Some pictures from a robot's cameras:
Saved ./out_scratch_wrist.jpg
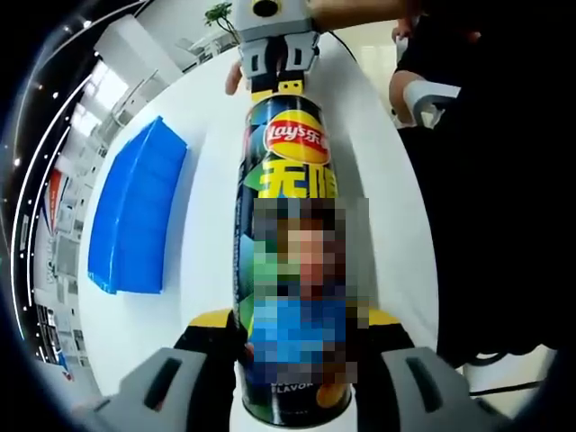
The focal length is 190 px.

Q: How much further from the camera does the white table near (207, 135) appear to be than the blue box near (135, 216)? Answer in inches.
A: 3.3 inches
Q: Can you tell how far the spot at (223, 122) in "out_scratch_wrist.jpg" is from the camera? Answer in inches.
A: 9.4 inches
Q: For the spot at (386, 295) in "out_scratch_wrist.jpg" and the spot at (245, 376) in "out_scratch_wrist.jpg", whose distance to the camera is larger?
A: the spot at (386, 295) in "out_scratch_wrist.jpg"
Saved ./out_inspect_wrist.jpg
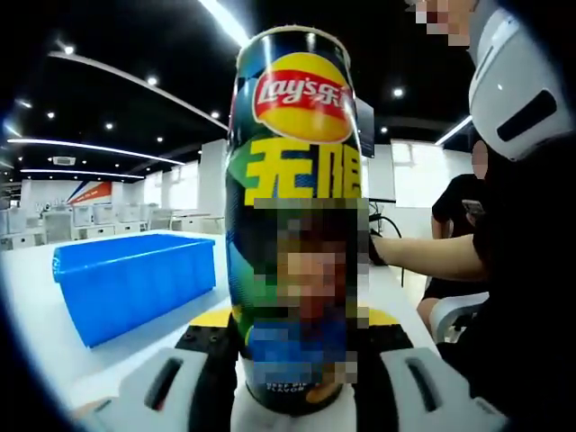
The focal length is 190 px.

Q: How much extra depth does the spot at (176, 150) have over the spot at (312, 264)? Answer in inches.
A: 170.2 inches
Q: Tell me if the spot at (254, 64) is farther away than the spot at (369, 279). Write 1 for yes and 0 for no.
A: 0
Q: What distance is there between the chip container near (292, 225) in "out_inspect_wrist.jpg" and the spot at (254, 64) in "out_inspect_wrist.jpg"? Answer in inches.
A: 2.8 inches
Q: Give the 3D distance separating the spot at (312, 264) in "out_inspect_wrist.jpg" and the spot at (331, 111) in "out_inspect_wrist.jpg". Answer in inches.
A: 2.2 inches
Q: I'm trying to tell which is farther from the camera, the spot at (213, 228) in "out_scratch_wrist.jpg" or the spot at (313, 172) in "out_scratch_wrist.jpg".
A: the spot at (213, 228) in "out_scratch_wrist.jpg"
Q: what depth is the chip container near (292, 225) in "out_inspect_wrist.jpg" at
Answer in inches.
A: 2.4 inches
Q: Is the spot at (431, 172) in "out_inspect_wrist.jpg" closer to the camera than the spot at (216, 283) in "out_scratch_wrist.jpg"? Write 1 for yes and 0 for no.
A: 0
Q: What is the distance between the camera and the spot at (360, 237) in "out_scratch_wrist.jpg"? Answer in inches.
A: 5.4 inches
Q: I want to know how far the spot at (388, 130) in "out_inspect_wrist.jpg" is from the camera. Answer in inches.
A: 148.9 inches
